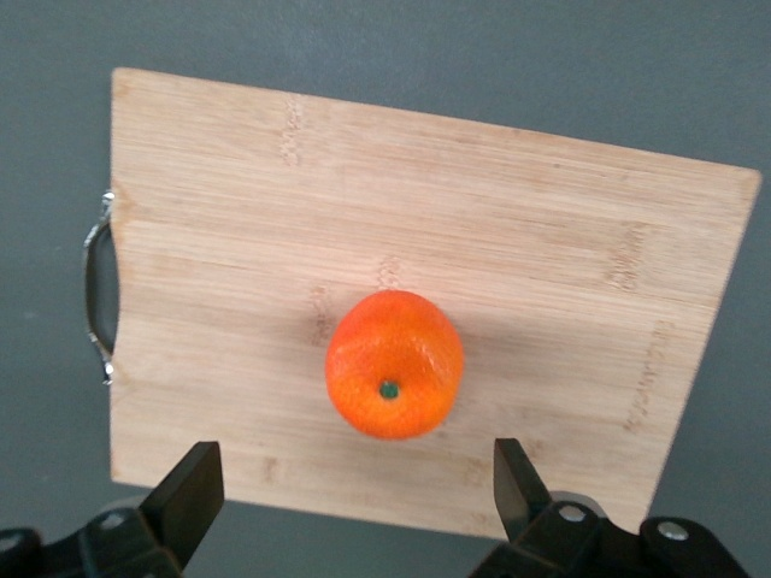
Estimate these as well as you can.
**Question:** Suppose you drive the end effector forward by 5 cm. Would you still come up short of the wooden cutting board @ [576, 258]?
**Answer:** Yes

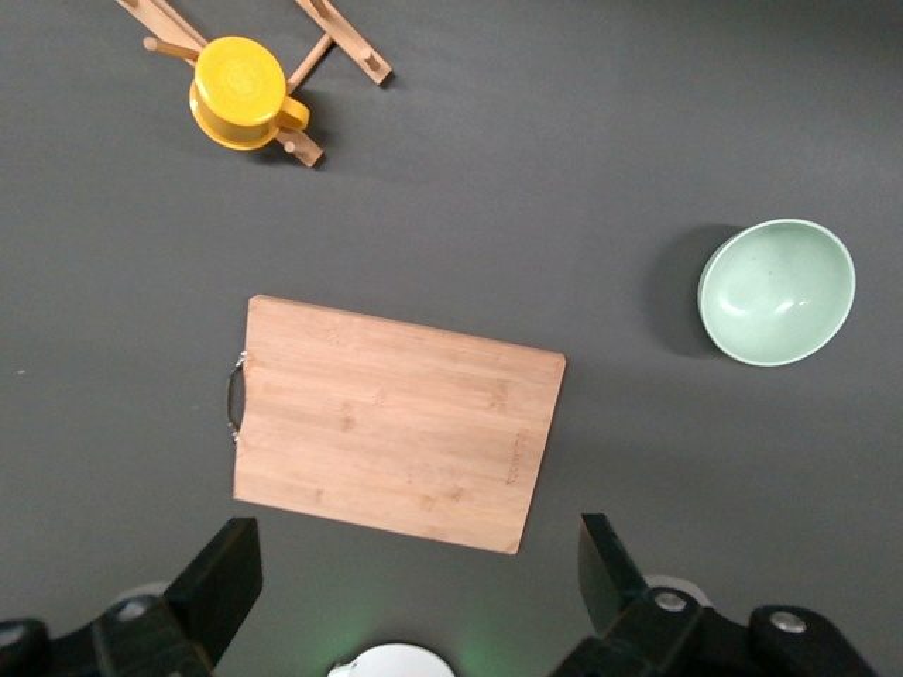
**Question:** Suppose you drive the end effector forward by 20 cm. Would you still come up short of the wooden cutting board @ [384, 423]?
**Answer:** Yes

